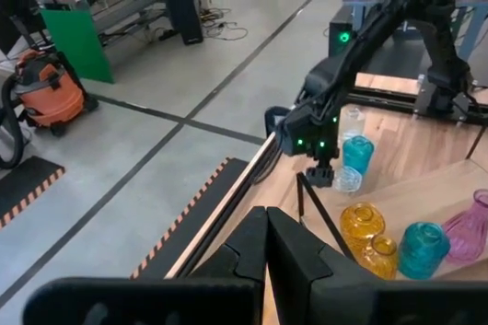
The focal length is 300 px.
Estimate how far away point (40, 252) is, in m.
1.801
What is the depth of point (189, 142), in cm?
233.1
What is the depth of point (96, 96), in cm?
310.7
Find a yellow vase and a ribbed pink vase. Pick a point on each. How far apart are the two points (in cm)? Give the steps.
Yellow vase: pixel (361, 219), depth ~ 48.9 cm
Ribbed pink vase: pixel (465, 226), depth ~ 46.7 cm
Offset across the image ~ 15.7 cm
Depth offset = 48.9 - 46.7 = 2.2 cm
Total distance = sqrt(offset across the image**2 + depth offset**2) = sqrt(15.7**2 + 2.2**2) = 15.9 cm
